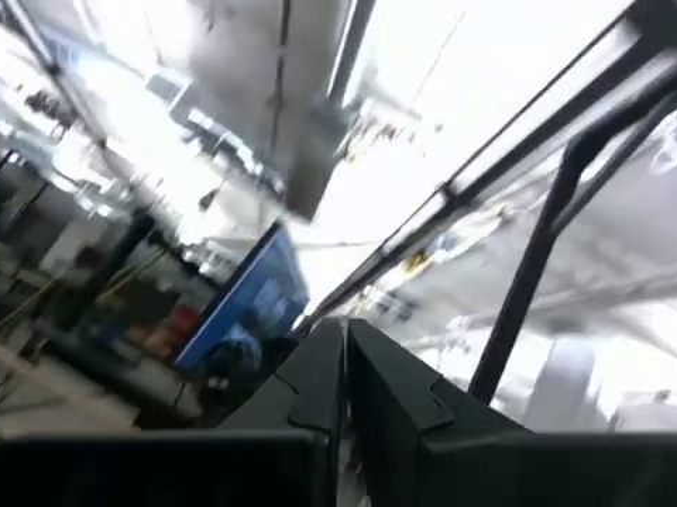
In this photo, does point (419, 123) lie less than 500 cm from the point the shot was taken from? yes
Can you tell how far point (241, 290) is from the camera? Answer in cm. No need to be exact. 117
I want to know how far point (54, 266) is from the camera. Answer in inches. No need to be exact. 169
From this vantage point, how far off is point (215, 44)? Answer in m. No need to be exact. 2.46
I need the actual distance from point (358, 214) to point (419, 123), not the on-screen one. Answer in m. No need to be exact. 1.02
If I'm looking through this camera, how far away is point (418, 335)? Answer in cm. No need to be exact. 434
